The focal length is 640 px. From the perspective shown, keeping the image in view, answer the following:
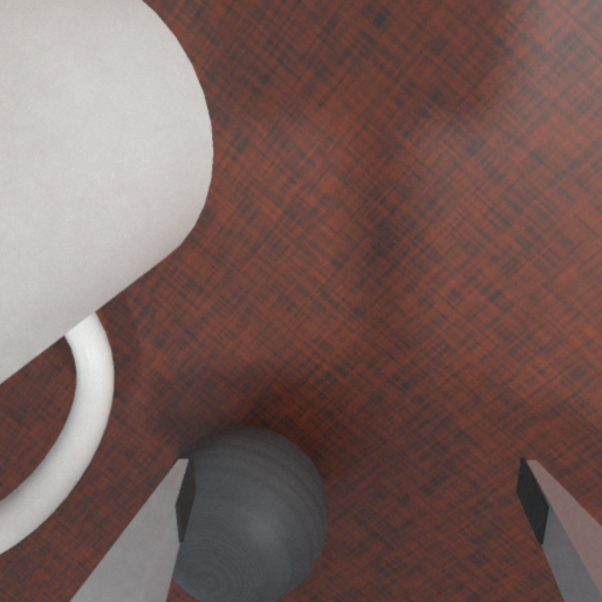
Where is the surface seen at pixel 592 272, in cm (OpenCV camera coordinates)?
(7.2, -0.7, 15.8)

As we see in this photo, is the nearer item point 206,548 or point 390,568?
point 206,548

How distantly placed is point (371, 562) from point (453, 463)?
5.2cm

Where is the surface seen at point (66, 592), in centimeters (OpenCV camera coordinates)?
(-9.8, 12.2, 27.2)

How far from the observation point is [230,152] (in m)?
0.172

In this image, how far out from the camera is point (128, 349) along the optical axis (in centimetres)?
20.9

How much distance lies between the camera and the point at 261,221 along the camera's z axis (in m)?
0.177

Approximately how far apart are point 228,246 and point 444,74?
2.91 inches

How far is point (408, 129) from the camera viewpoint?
156 millimetres

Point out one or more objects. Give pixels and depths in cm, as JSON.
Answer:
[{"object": "ball", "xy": [250, 519], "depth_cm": 16.6}]

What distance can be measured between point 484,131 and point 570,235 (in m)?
0.033

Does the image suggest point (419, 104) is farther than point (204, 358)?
No

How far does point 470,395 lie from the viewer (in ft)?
0.596

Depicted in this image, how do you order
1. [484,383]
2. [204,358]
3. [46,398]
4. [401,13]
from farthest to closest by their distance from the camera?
[46,398], [204,358], [484,383], [401,13]

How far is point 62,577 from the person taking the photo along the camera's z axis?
0.881 feet

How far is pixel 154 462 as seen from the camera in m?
0.227

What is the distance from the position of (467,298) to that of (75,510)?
0.172 meters

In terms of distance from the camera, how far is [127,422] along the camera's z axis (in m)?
0.222
